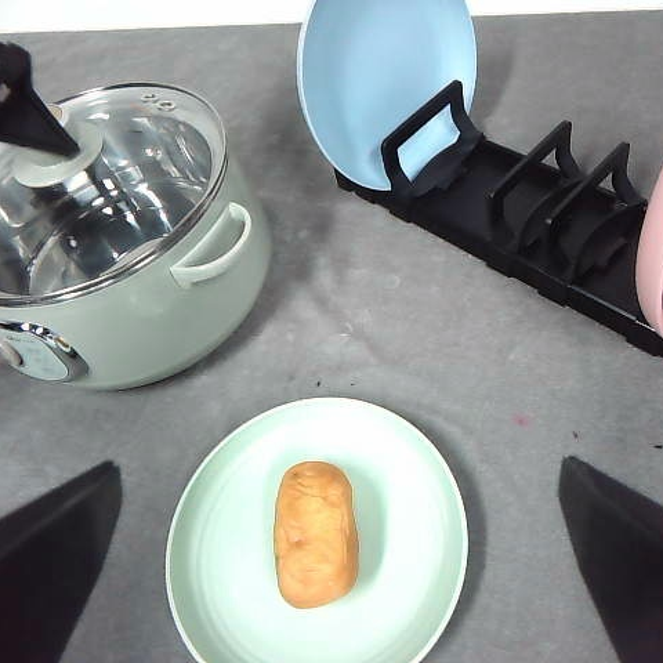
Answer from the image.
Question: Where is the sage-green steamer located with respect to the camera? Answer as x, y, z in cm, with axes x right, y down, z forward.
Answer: (-13.7, -0.9, 45.3)

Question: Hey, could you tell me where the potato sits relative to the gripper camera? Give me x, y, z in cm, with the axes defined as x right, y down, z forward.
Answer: (-1.5, 12.3, 38.0)

